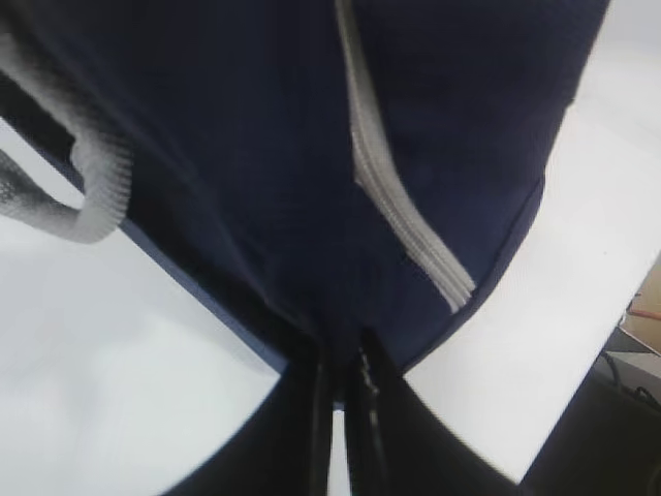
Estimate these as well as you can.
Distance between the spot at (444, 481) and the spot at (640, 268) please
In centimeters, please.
24
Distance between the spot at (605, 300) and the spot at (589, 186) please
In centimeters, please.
6
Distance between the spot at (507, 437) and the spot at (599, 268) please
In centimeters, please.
9
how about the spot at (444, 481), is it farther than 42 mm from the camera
yep
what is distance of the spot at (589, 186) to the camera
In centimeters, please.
25
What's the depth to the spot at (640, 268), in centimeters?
25
